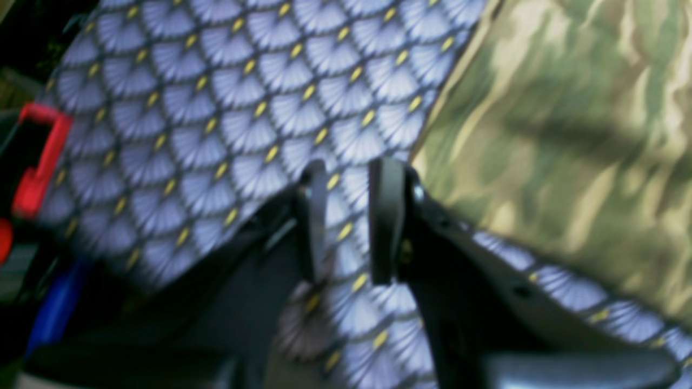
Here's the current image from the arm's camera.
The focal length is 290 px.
What depth would a depth sensor at the camera report for the spot at x=505, y=232? Answer in a sentence.
The camera is 6.2 inches from the spot at x=505, y=232.
how far away is the spot at x=75, y=164 from the camera in this shot
Tell me briefly.
Close to 6.5 inches.
please estimate depth for the spot at x=305, y=113
Tell me briefly.
Around 6.7 inches.
How much is the distance from the spot at x=83, y=254 to the spot at x=75, y=164? Tell me briefly.
Estimated: 2.1 inches.
Find out if the spot at x=417, y=71 is farther than 4.2 inches from the camera
(Y/N)
Y.
Does the spot at x=647, y=242 fall at a range of less than 14 inches from the camera? (Y/N)
Y.
Tell me if the spot at x=235, y=184 is nearer to the camera than 3 inches. (Y/N)
N.
